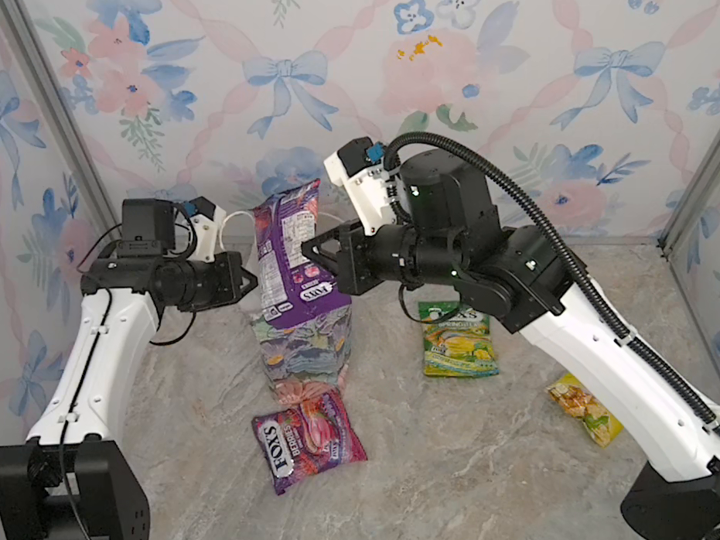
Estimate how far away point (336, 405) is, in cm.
95.7
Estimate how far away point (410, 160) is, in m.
0.515
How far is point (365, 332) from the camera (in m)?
1.087
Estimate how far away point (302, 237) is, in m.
0.650
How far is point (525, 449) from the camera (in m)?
0.937
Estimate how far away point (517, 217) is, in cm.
123.3
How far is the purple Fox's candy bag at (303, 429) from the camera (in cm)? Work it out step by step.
Real size ≈ 14.2 cm
Endpoints: (261, 445), (345, 413)
Size in pixels = √((345 − 261)² + (445 − 413)²) = 90 px
Focal length ≈ 580 px
Distance from the camera = focal length × real size / size in pixels = 580 × 14.2 / 90 = 91.5 cm
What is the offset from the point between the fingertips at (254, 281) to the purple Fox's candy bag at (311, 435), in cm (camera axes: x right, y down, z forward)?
7.8, 24.2, 6.3
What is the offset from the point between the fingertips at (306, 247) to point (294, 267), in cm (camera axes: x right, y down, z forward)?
-1.6, 2.2, 1.8
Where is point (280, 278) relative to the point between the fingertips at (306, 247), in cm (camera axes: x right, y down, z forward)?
-3.5, 3.3, 3.8
